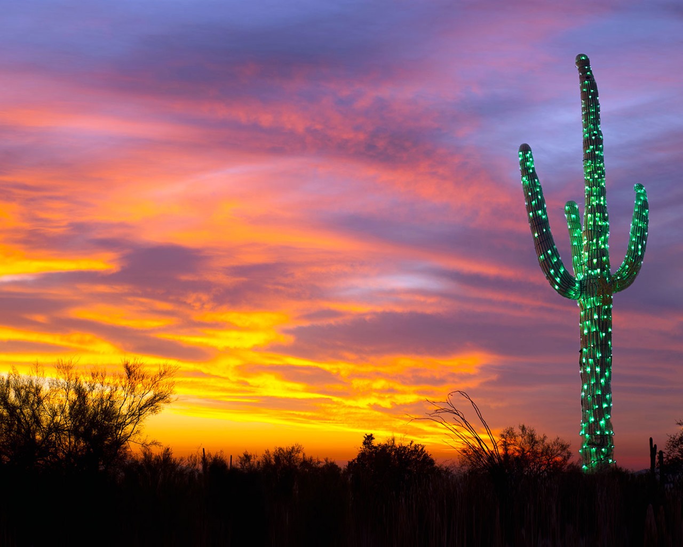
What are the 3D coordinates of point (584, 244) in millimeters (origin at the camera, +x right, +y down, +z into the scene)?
(7099, -836, 23047)

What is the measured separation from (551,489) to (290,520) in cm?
294

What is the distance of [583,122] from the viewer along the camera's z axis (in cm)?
2427

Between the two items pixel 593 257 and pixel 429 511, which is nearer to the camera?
pixel 429 511

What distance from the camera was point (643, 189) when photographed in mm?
23203

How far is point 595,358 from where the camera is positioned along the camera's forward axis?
2222cm

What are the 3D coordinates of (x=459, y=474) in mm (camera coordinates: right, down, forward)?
(1429, 2434, 9562)

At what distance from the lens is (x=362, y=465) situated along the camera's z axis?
23.7 meters

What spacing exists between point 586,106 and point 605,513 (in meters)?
18.5

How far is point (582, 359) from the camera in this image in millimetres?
22531

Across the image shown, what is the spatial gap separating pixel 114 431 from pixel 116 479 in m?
12.8

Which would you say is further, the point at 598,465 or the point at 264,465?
the point at 598,465

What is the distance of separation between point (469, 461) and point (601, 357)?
14.5 metres

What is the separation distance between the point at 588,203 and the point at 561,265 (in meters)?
2.26

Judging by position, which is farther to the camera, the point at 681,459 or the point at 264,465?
the point at 681,459

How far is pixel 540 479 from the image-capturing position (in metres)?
10.2

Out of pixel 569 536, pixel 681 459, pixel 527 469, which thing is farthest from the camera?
pixel 681 459

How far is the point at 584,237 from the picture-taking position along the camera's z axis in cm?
2302

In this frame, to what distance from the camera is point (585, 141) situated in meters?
24.0

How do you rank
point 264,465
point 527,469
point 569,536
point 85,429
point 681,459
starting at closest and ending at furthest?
point 569,536
point 527,469
point 264,465
point 85,429
point 681,459

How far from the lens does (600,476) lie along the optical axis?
11664 millimetres

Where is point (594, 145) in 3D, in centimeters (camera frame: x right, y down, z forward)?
(768, -389, 2388)

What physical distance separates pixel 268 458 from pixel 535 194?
11.8m
